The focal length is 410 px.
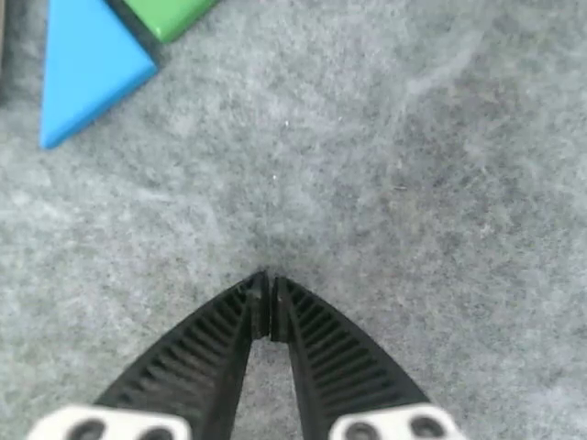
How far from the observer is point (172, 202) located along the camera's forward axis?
116 millimetres

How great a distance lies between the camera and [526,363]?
0.135 metres

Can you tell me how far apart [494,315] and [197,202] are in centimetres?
9.8

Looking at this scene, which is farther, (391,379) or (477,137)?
(477,137)

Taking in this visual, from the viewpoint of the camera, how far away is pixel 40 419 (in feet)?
0.399

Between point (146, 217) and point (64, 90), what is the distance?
3.7cm

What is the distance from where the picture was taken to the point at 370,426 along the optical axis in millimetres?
72

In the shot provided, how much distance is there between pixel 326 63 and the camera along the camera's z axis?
0.114 m

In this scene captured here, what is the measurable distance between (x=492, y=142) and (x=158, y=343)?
0.105 m

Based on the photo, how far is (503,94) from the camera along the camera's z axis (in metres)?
0.120

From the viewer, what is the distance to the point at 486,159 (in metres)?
0.123

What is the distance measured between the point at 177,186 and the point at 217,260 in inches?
0.94

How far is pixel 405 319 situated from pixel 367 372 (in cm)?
4.4

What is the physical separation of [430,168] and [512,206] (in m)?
0.029

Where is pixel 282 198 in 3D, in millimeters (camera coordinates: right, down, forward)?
(-6, -6, 118)

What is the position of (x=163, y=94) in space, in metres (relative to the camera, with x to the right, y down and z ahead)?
(-0.037, -0.034, 0.111)

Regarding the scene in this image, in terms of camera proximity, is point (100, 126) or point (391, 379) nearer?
point (391, 379)

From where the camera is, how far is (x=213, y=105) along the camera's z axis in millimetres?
113

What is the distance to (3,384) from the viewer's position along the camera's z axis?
11.9cm

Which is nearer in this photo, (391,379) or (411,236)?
(391,379)

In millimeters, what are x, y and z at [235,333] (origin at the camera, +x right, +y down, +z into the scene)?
(-16, 27, 99)
